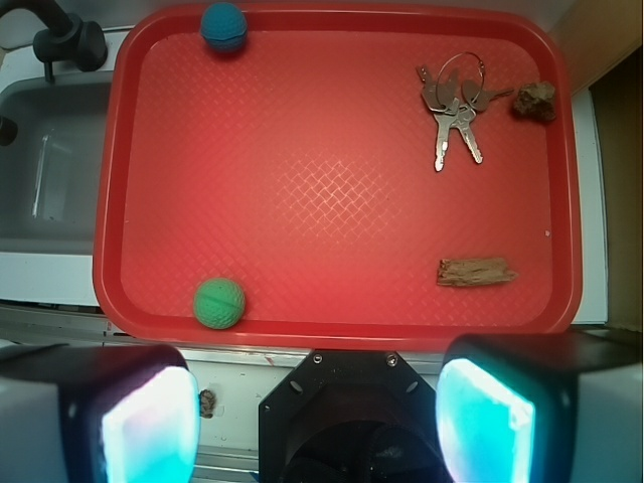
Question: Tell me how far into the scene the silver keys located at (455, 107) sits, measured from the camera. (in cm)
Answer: 29.1 cm

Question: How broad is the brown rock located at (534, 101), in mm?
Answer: 34 mm

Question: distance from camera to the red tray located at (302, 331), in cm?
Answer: 27.4 cm

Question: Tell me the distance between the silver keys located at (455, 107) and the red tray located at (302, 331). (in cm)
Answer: 24.0 cm

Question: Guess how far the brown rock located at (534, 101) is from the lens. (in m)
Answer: 0.265 m

